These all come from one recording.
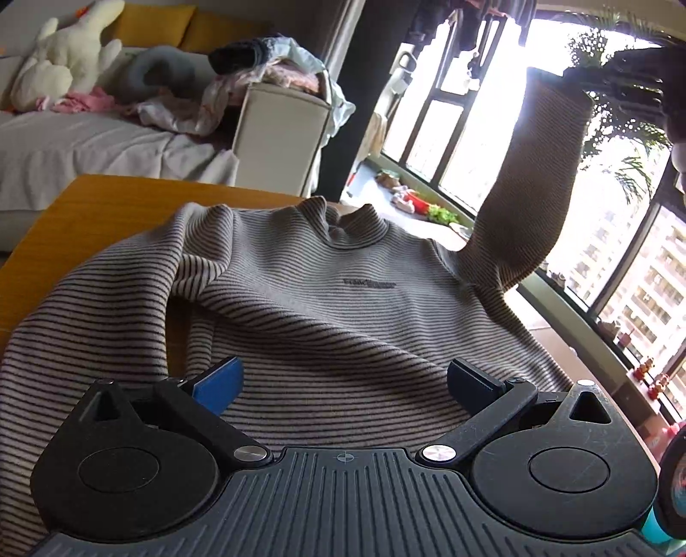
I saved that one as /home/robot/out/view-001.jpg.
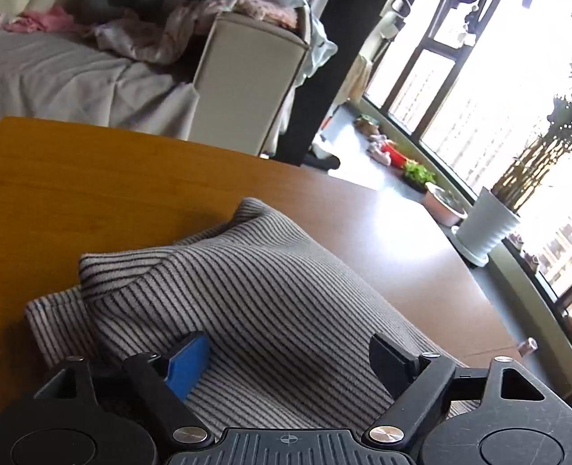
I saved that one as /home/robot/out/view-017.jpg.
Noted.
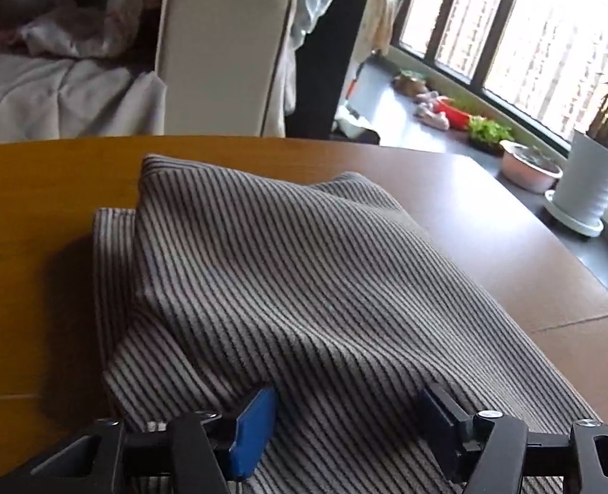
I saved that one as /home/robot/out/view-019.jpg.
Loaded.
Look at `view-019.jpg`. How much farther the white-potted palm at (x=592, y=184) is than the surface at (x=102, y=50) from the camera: 810mm.
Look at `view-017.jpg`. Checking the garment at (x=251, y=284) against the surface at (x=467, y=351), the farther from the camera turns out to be the surface at (x=467, y=351).
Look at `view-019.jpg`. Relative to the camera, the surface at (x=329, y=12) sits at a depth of 1253mm.
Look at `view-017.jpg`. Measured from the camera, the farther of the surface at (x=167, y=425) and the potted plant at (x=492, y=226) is the potted plant at (x=492, y=226).
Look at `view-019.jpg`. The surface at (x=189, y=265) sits 187mm from the camera.
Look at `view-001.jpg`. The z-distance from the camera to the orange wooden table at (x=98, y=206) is 240mm.
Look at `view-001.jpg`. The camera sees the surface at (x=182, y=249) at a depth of 172mm.
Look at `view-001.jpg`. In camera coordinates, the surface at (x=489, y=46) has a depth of 2214mm.
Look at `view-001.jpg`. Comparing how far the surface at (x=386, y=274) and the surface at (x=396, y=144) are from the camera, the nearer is the surface at (x=386, y=274).
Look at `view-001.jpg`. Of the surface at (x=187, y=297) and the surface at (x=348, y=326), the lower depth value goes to the surface at (x=187, y=297).
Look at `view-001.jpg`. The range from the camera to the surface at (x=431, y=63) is 3016mm.
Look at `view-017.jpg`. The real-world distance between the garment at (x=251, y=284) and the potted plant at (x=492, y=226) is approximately 1895mm.
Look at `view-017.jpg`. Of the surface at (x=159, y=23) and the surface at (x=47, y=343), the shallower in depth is the surface at (x=47, y=343).
